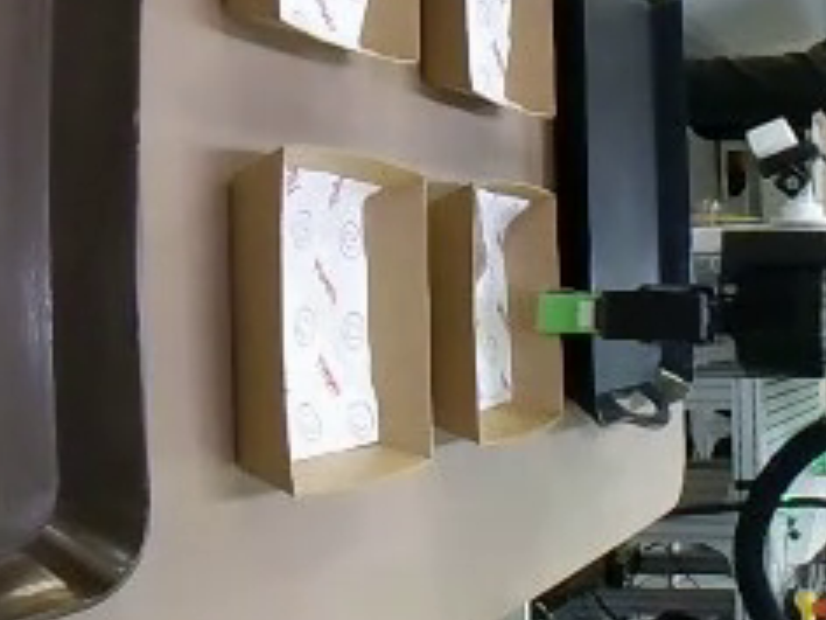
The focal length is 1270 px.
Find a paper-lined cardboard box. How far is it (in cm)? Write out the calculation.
Pixel: (295, 338)
Opposite edges: (326, 151), (335, 487)
Size in the image = sqrt((335 - 326)^2 + (487 - 151)^2) = 336 px
Actual size: about 15.4 cm
Depth = focal length * actual size / size in the image = 1270 * 15.4 / 336 = 58.2 cm
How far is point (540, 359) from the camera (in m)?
0.83
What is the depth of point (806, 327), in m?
0.70
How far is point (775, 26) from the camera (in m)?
3.98
